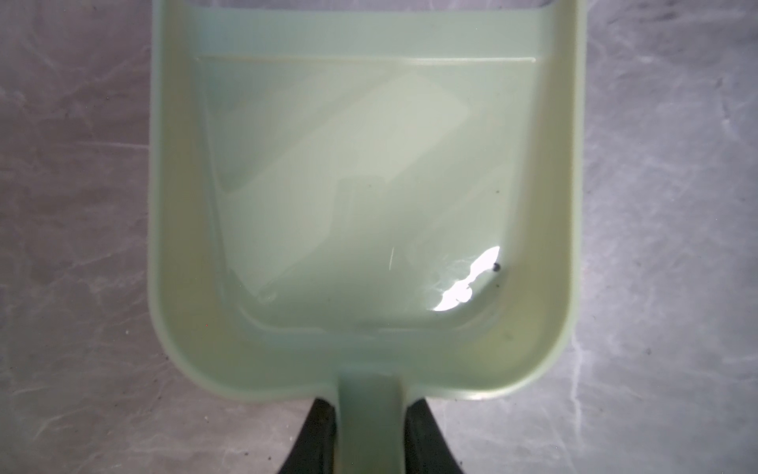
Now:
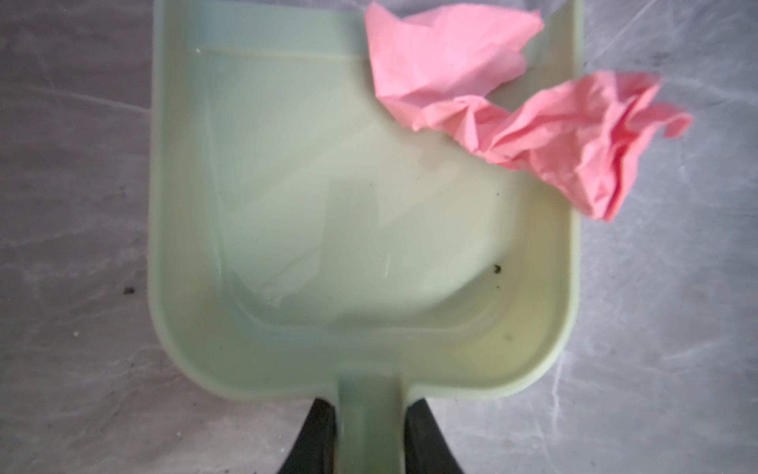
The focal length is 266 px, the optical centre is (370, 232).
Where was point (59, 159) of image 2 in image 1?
[104, 195]
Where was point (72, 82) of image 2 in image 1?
[107, 133]
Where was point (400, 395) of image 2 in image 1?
moved
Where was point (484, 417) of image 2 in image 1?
[490, 420]
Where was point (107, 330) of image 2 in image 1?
[147, 329]
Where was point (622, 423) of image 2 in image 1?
[673, 438]
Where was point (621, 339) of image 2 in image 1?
[659, 336]
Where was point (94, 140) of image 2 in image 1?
[125, 176]
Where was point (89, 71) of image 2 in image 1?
[117, 123]
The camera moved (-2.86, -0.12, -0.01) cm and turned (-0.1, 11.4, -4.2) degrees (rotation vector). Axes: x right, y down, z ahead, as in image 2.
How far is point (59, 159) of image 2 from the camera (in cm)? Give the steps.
Match in image 1: (104, 195)
Lens distortion: small
Without the rotation = (104, 195) rotated by (0.1, -11.4, 4.2) degrees = (-25, 157)
Disparity in x = -25 - 59 = -84 px
Pixels from centre = -25 - 370 = -395 px
Depth = (focal length · move right - pixels from centre · move ahead) / disparity = (266 · (-2.86) - (-395) · (-0.01)) / (-84) = (-760.76 - 3.95) / (-84) = -764.71 / (-84) = 9.1 cm
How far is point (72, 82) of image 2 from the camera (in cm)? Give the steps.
Match in image 1: (107, 133)
Lens distortion: small, but non-square pixels can throw off triangulation
Depth ≈ 8.8 cm
